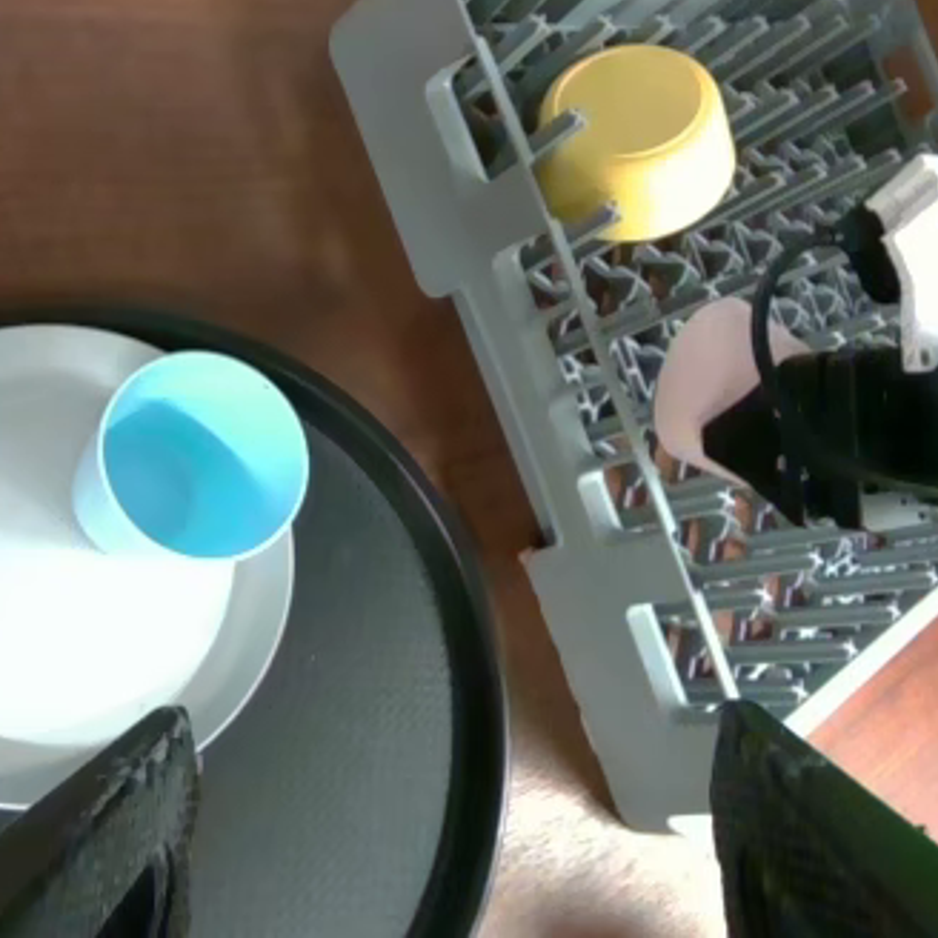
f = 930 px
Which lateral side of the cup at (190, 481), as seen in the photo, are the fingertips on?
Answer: right
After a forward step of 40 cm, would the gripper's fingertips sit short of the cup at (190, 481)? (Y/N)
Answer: N
